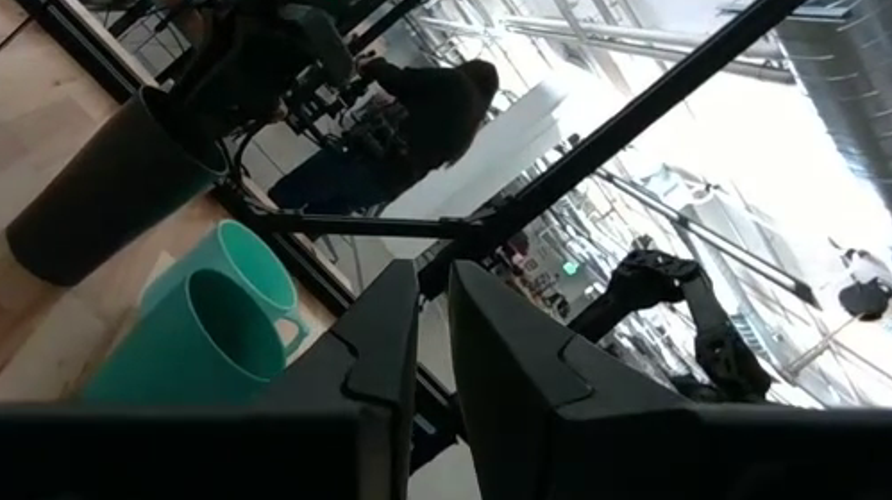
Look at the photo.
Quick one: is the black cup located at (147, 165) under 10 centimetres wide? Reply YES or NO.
YES

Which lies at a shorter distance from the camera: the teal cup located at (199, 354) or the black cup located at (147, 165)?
the teal cup

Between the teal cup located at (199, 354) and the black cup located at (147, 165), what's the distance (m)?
around 0.131 metres

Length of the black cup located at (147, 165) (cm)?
around 13.9 centimetres

